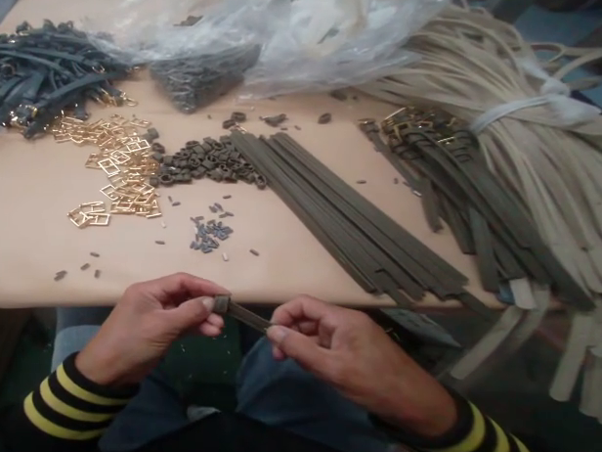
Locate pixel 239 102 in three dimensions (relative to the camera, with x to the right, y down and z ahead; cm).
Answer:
(-9.0, -25.2, 46.5)

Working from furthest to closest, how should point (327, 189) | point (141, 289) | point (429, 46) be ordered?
point (429, 46) → point (327, 189) → point (141, 289)

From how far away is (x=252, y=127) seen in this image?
1.446 ft

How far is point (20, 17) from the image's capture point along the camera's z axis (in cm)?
50.3

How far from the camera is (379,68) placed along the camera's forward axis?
0.441m

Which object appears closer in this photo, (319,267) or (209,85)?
(319,267)

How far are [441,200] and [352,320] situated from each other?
25.6 cm

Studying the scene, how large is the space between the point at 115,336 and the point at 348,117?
482 mm

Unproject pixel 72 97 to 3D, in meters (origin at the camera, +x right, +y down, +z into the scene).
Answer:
(-0.326, -0.256, 0.367)

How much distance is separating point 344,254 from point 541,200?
20.8 centimetres

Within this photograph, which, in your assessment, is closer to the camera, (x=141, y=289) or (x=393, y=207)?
(x=141, y=289)

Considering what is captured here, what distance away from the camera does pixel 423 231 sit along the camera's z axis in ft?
1.318

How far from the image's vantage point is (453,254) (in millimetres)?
394

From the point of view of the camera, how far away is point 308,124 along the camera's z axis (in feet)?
1.553

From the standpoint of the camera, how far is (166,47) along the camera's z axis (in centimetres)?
36.6

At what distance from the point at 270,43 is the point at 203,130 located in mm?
181

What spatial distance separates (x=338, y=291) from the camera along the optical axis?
0.331 metres

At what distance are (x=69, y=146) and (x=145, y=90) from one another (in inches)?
7.54

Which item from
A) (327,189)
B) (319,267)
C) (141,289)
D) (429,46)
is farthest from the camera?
(429,46)

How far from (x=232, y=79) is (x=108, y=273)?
1.387 feet

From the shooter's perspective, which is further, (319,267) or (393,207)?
(393,207)

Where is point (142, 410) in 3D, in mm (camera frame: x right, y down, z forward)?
(-154, 247, 290)

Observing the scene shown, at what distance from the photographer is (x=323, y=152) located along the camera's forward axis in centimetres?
44.2
